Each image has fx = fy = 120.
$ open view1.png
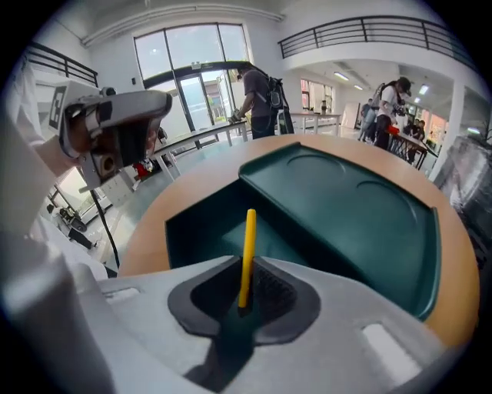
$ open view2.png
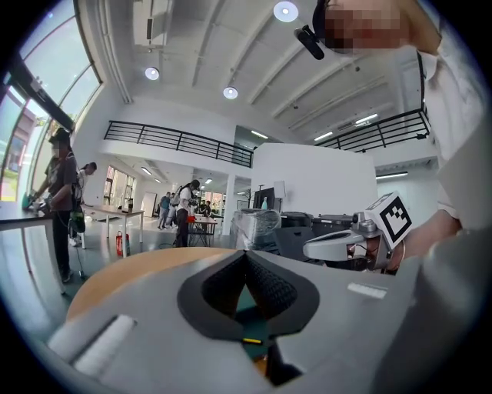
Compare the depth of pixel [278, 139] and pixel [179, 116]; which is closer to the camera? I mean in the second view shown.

Closer: pixel [179, 116]

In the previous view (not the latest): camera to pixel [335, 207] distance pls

The camera is 10.1 centimetres from pixel [335, 207].

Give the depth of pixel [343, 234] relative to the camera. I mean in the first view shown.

Roughly 8.2 centimetres.

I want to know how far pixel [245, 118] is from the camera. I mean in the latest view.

Maybe 481.1 centimetres.

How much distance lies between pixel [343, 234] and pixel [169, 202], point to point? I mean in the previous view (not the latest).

It's about 34.0 centimetres.

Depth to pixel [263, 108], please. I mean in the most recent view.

498.0 centimetres.

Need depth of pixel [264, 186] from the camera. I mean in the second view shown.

I'd say 369.8 centimetres.

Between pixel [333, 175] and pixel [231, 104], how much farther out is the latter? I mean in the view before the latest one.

My estimate is 313.7 centimetres.

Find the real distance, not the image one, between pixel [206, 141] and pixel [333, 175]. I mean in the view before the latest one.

That's roughly 417.3 centimetres.

